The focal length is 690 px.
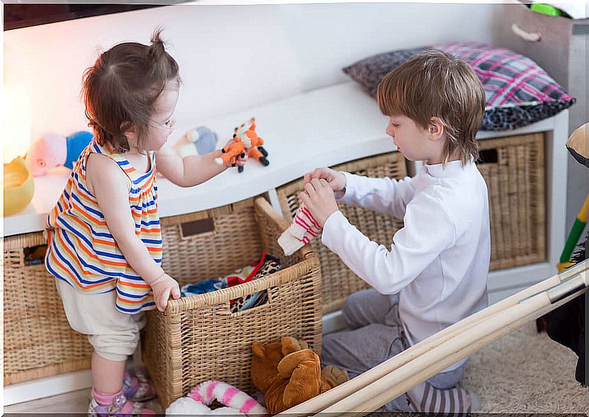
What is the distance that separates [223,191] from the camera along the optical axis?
4.95 ft

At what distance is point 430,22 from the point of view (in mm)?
2008

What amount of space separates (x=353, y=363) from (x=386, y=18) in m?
1.00

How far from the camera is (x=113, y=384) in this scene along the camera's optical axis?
1435 mm

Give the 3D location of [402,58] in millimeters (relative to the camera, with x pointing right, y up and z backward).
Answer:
(283, 394, -1824)

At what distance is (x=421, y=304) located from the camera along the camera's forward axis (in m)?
1.39

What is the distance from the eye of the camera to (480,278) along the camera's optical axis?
4.58ft

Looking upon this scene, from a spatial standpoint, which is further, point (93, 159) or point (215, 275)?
point (215, 275)

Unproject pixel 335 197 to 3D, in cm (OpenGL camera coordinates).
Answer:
(9, 2, -147)

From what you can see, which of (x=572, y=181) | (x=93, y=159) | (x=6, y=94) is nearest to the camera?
(x=93, y=159)

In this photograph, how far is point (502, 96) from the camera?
1.68 metres

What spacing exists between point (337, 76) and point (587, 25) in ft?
2.17

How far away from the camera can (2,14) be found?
1.45 meters

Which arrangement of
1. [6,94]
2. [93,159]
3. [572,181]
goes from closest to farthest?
1. [93,159]
2. [6,94]
3. [572,181]

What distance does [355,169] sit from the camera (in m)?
1.63

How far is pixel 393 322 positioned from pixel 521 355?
35 cm

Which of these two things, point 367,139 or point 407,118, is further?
point 367,139

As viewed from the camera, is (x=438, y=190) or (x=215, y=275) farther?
(x=215, y=275)

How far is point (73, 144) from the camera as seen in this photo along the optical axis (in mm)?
1579

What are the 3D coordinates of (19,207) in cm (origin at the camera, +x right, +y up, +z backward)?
(-56, 0, -141)

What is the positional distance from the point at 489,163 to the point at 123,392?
102cm

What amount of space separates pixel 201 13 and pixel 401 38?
60 centimetres

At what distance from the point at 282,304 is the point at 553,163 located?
82cm
